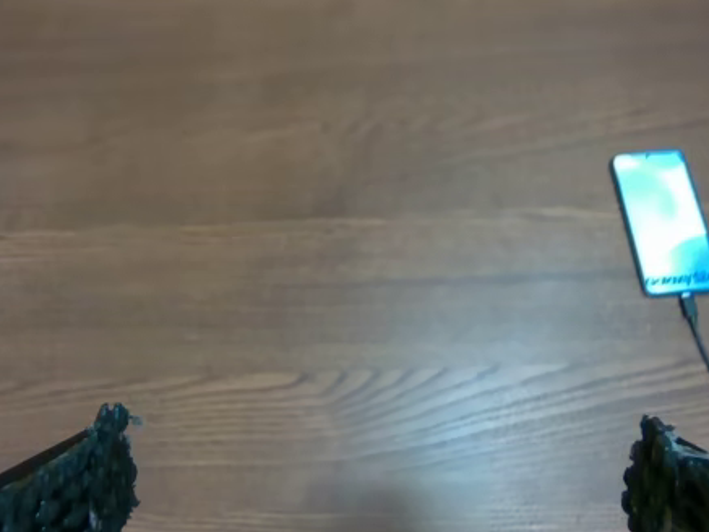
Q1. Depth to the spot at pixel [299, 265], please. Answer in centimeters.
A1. It's roughly 54.4 cm from the lens.

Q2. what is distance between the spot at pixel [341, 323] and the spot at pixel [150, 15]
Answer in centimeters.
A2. Estimated: 50.0 cm.

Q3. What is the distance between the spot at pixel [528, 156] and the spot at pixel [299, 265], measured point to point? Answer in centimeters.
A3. Best guess: 27.3 cm.

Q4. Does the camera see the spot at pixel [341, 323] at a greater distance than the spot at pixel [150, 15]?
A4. No

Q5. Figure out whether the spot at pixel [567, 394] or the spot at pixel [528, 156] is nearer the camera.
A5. Closer: the spot at pixel [567, 394]

